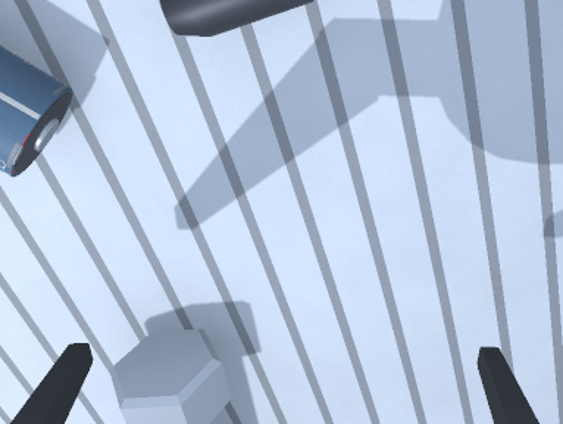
how far is the bolt at column 177, row 410 from the surface at column 288, row 139 in real life
Answer in mm. A rough figure will do.
Answer: 84
How far does the bolt at column 177, row 410 lie from the point of view of this shot in mm? A rough figure will do.
Answer: 164
Estimate the true distance between the surface at column 197, row 243 and the surface at column 163, row 271. Answer in mm. A rough figure will do.
Answer: 16
At what distance from the camera does the surface at column 244, row 365 appear in mm? A rough figure will do.
Answer: 197
Estimate depth: the surface at column 240, row 161. Answer in mm. A rough figure will do.
Answer: 156
